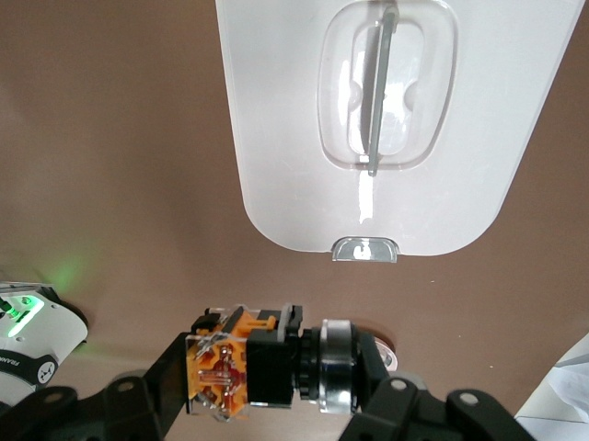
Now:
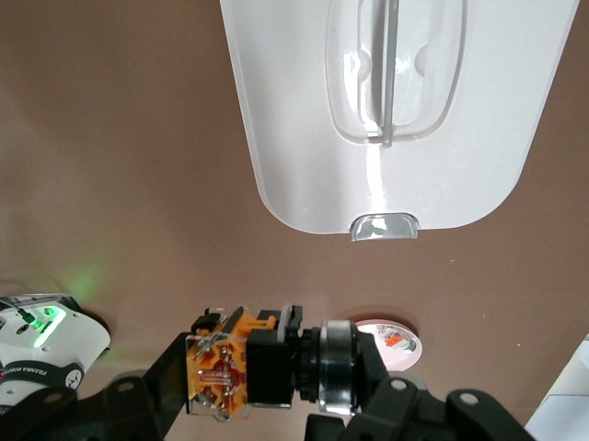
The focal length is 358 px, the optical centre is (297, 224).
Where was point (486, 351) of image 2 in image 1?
[459, 370]
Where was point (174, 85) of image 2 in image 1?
[170, 90]
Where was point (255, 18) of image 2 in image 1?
[251, 42]
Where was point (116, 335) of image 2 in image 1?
[94, 329]
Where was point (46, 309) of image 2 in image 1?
[24, 298]
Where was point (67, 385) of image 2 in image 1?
[41, 377]
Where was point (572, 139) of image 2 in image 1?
[555, 175]
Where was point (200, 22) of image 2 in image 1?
[200, 31]
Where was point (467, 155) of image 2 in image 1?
[450, 189]
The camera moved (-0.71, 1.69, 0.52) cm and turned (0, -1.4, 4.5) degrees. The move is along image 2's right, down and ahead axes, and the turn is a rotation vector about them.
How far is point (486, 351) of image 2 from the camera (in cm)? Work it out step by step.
In image 1: (459, 370)
Lens distortion: small
With the camera's turn undone = (459, 370) rotated by (0, 1.4, -4.5) degrees = (481, 358)
Shift in y = 358 - 351 = 7 px, too small to triangulate
Depth ≈ 73.8 cm
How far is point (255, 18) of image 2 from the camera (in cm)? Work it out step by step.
In image 1: (251, 42)
Lens distortion: small
With the camera's turn undone = (251, 42) rotated by (0, 1.4, -4.5) degrees = (246, 46)
Shift in y = 46 - 18 = 28 px
Pixels from centre = 46 - 224 = -178 px
Depth = (focal length · move down - pixels from centre · move ahead) / shift = (358 · 1.69 - (-178) · 0.52) / 28 = (605.02 - (-92.56)) / 28 = 697.58 / 28 = 24.9 cm
